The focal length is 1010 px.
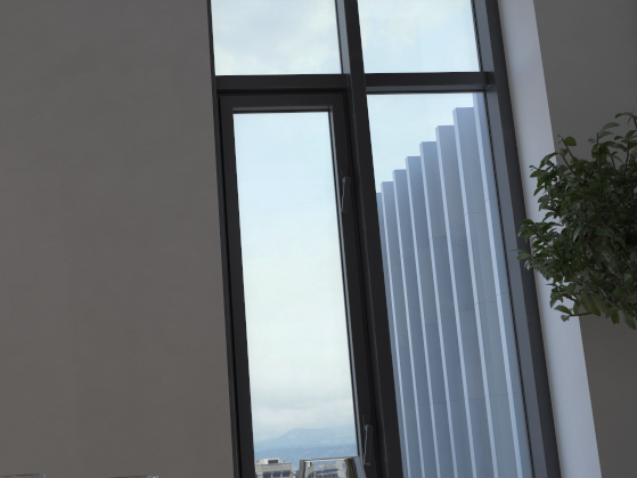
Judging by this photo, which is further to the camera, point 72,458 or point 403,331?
point 403,331

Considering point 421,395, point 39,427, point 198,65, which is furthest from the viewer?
point 421,395

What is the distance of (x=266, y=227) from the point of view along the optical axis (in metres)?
4.12

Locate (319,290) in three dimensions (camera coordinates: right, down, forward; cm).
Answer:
(0, 21, 411)

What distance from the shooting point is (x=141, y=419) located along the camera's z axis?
11.2 ft

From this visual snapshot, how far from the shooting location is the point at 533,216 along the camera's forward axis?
4.14m

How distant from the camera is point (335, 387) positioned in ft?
13.3

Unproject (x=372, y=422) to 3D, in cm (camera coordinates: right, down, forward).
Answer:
(20, 71, 399)

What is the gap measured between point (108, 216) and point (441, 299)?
1443 millimetres

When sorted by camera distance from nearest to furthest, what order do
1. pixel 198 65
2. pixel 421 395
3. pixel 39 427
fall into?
1. pixel 39 427
2. pixel 198 65
3. pixel 421 395

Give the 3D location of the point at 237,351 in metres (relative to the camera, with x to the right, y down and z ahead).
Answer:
(-0.32, 0.44, 3.95)

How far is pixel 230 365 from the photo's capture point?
3.85 meters

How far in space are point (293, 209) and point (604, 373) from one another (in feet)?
4.41

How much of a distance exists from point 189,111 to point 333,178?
2.60 feet

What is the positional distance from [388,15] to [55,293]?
1.95 m

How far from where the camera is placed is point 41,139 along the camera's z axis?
3.55 m

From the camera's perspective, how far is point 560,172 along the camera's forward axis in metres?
3.50

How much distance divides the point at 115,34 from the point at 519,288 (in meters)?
1.89

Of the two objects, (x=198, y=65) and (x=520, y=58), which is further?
(x=520, y=58)

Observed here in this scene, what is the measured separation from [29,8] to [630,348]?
99.9 inches

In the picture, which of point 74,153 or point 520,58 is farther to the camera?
point 520,58

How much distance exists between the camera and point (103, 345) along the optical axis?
3444 millimetres

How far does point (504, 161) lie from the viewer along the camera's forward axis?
14.0 ft
